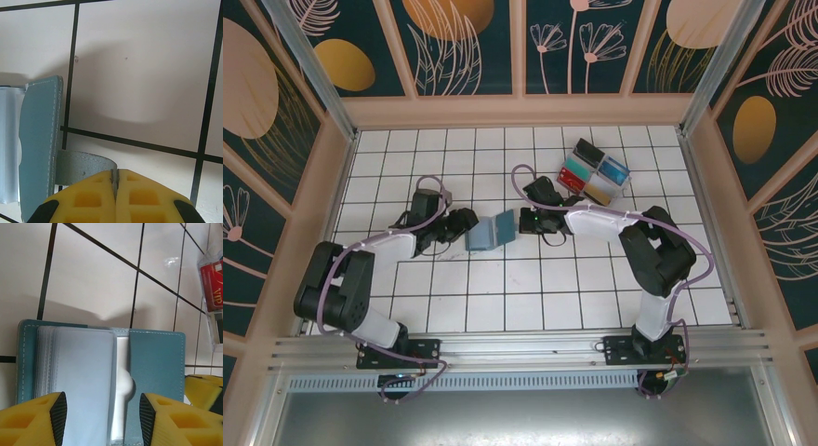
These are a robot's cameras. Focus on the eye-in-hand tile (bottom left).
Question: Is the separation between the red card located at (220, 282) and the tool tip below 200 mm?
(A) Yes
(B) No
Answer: B

